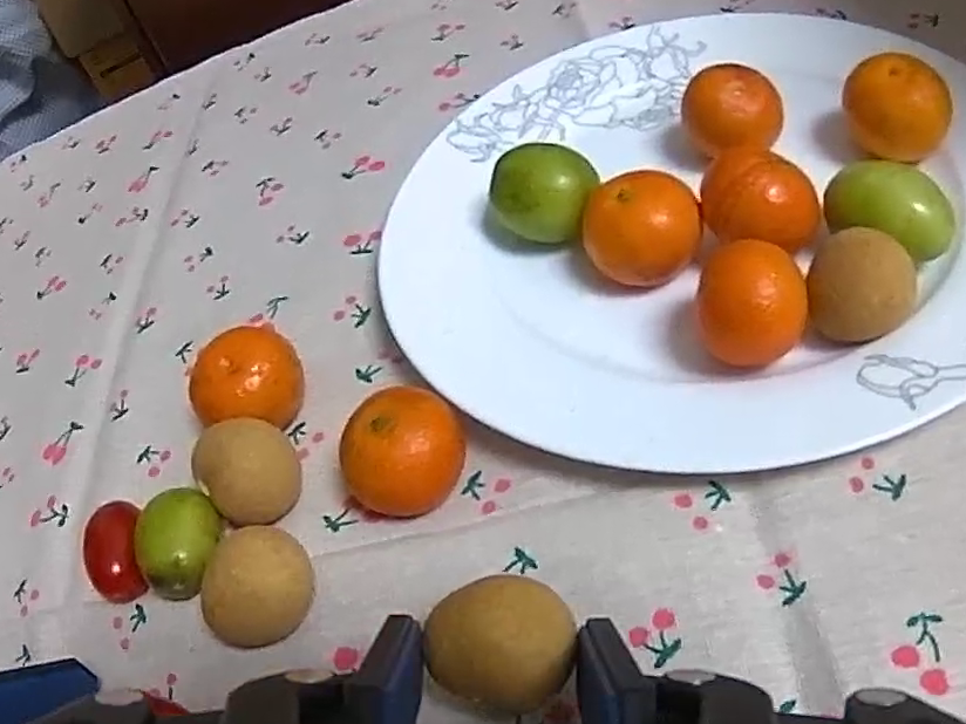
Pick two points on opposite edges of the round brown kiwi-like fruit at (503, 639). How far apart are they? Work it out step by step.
Actual size ≈ 2.5 cm
Edges: (463, 705), (539, 581)
Apparent size = √((539 - 463)² + (705 - 581)²) = 145 px
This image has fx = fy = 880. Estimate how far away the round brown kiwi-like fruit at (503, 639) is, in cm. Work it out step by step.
Distance = focal length × actual size / apparent size = 880 × 2.5 / 145 = 15.2 cm
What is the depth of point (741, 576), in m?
0.178
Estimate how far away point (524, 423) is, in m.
0.203
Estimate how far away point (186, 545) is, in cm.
21.0
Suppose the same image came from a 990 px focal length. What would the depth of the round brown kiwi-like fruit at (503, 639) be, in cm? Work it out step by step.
Distance = focal length × actual size / apparent size = 990 × 2.5 / 145 = 17.1 cm
